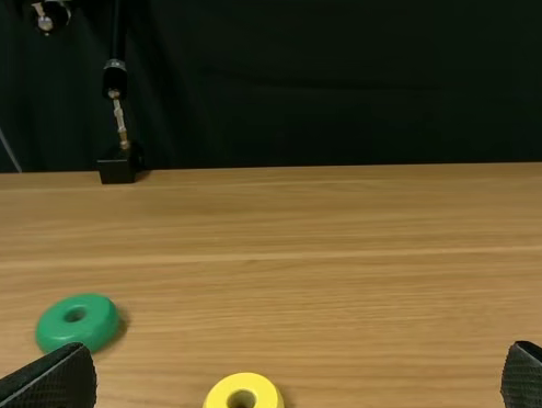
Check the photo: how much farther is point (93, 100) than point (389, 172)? Approx. 94 mm.
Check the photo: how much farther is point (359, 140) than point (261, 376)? Approx. 459 mm.
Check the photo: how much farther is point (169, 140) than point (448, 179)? Approx. 179 mm.
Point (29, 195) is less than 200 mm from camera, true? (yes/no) No.
